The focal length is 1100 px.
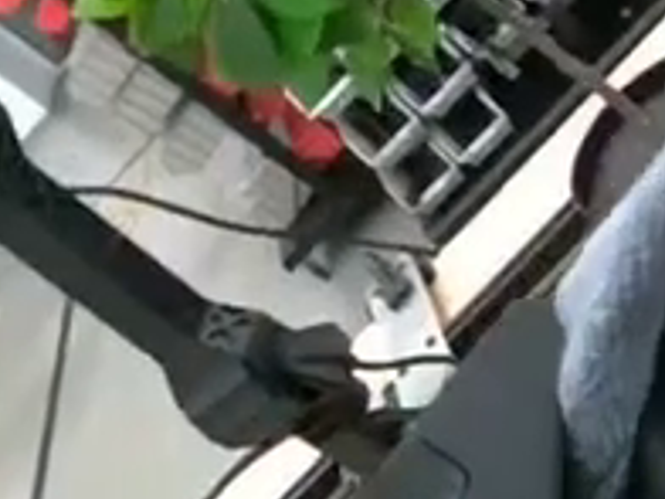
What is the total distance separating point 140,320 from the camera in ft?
2.27

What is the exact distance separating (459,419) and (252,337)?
0.64 metres

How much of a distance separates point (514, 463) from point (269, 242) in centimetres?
333.1

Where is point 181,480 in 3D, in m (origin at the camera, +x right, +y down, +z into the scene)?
(-0.383, 0.600, 2.989)

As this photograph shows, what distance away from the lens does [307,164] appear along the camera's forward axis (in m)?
2.95

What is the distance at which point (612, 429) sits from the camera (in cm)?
8.0

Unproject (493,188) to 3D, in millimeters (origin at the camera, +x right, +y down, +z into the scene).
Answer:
(369, -139, 2435)

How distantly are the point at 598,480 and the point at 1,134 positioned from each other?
24.29 inches

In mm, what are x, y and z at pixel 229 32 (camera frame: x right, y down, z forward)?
(-42, -91, 459)

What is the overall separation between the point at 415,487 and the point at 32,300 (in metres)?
4.85

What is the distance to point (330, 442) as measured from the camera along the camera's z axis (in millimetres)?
764

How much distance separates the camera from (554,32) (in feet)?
7.66

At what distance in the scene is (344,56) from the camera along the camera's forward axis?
480 millimetres

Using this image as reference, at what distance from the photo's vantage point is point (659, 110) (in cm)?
61.2

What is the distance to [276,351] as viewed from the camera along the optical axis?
28.08 inches

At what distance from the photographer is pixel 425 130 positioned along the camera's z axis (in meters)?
2.39

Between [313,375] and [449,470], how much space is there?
0.66m
